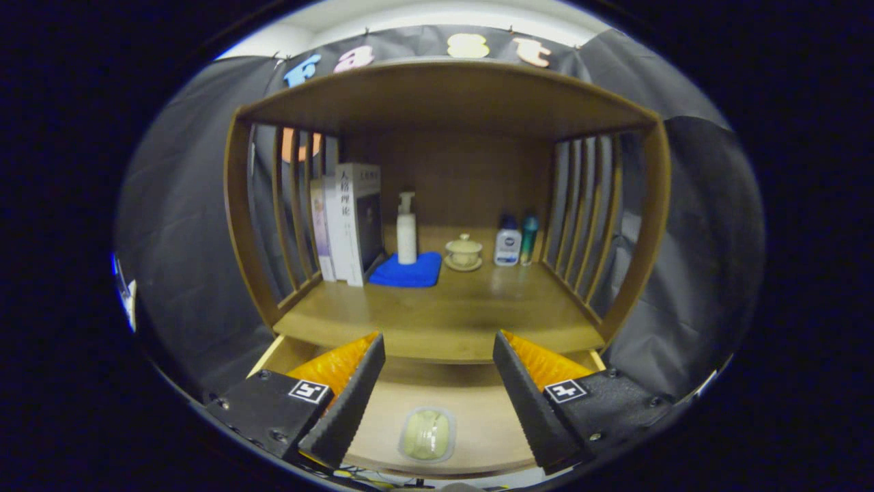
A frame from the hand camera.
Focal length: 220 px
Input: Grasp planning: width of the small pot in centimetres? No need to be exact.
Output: 8 cm
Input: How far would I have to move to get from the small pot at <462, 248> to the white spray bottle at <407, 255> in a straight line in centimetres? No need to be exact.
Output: 13 cm
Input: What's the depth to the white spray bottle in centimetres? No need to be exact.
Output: 52 cm
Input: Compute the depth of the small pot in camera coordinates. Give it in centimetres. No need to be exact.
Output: 49 cm
